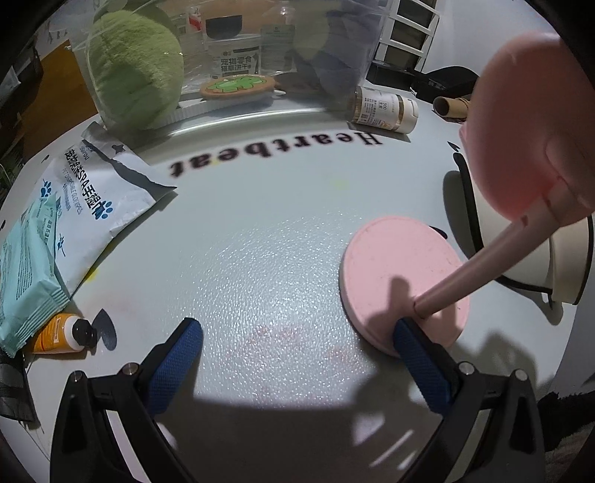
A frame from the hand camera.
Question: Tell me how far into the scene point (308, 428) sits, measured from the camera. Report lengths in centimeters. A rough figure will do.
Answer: 9cm

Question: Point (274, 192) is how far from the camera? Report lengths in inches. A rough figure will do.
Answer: 7in

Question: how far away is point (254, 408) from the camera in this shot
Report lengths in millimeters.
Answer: 95mm

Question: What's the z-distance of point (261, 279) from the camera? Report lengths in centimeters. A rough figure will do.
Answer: 13cm

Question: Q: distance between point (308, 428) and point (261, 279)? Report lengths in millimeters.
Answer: 88mm

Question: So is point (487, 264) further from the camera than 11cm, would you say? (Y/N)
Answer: N

